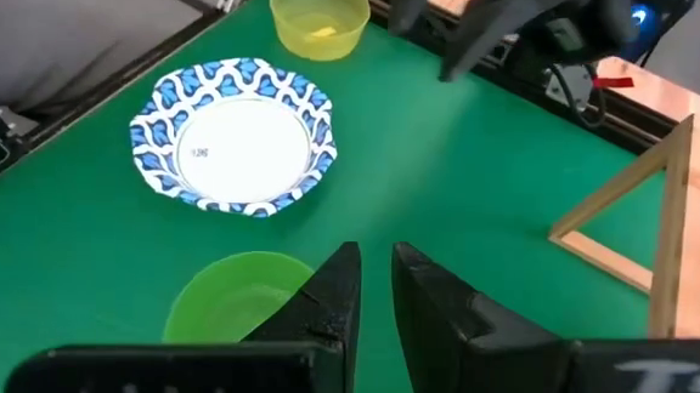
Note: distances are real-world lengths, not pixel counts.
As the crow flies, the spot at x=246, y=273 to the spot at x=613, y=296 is 34.1 centimeters.
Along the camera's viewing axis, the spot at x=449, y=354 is 6.8 centimeters out.
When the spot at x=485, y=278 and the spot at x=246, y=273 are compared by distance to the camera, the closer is the spot at x=246, y=273.
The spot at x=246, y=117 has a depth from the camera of 41.1 centimeters.
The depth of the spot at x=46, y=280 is 30.4 centimeters.
